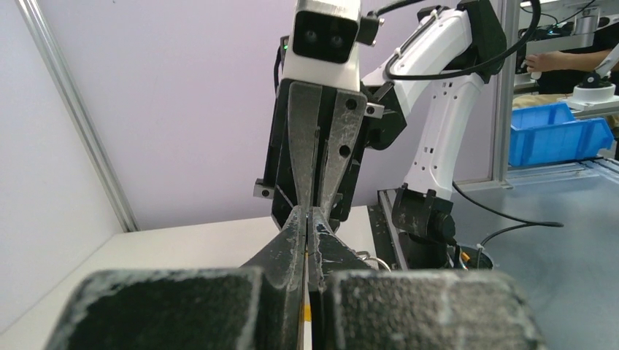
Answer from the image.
Which sits closer to the camera, the surface at column 100, row 157 or the surface at column 512, row 21, in this frame?
[A] the surface at column 100, row 157
[B] the surface at column 512, row 21
[B]
Which one is less deep in the scene, the surface at column 347, row 243 or the surface at column 215, row 293?
[A] the surface at column 215, row 293
[B] the surface at column 347, row 243
[A]
Estimate the true distance between the surface at column 584, row 131 and the surface at column 180, row 260.
[A] 8.7 inches
[B] 40.4 inches
[C] 24.2 inches
[D] 14.5 inches
[B]
how far is it the surface at column 215, row 293 to the surface at column 63, row 255
[A] 35.5 inches
[B] 10.1 inches
[C] 23.4 inches
[D] 15.4 inches
[A]
Depth to the surface at column 180, row 260, please.
[A] 19.2 inches
[B] 27.6 inches
[B]
